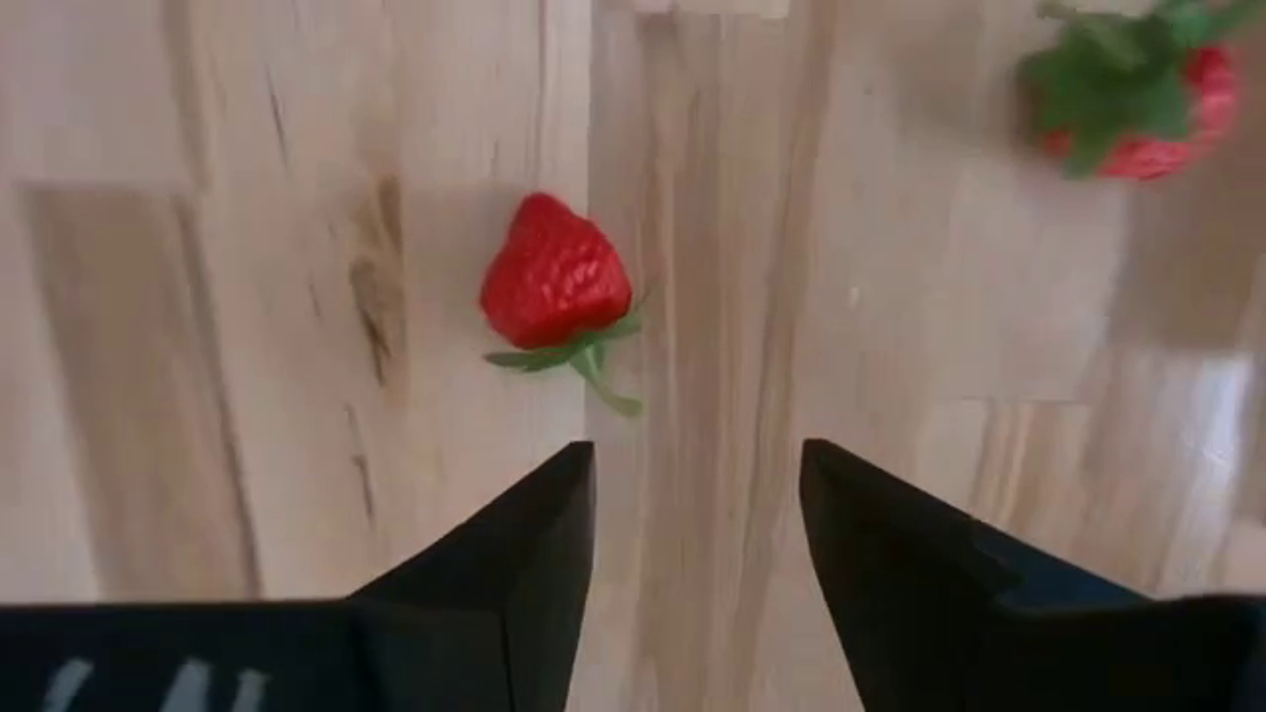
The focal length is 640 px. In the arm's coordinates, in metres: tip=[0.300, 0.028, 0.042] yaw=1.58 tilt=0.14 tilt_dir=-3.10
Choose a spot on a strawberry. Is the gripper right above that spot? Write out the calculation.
Strawberry: at (556, 297)
Going straight down, the gripper lands at: (691, 382)
Error right in the picture ~ -0.030 m
Error up in the picture ~ 0.025 m
Picture right, in the arm's axes = (cos(yaw), sin(yaw)) = (cos(1.58), sin(1.58)) = (-0.009, 1.000)
Picture up, in the arm's axes = (-sin(yaw), cos(yaw)) = (-1.000, -0.009)
Move = error right * picture right + error up * picture up = -0.030 * (-0.009, 1.000) + 0.025 * (-1.000, -0.009) = (-0.025, -0.030) m
Target = tip + move = (0.300, 0.028) + (-0.025, -0.030) = (0.275, -0.002) m
Length of the move = sqrt((-0.025)**2 + (-0.030)**2) = 0.039 m
Lined up (within 0.02 m)? 0.039 >= 0.02, so no
